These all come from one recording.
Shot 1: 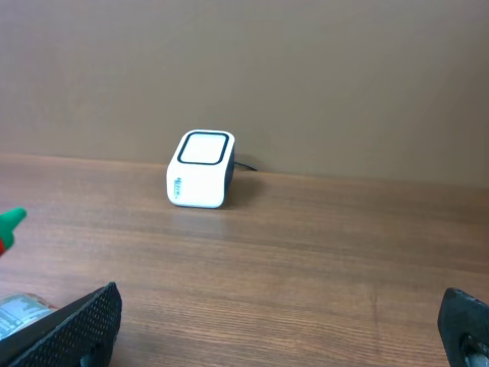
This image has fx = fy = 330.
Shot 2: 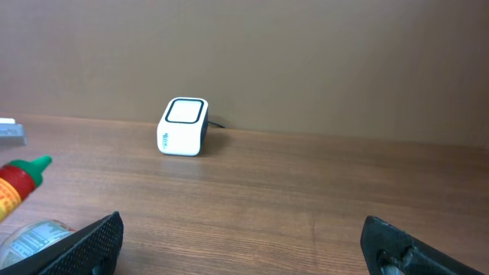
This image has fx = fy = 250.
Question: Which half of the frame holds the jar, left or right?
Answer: left

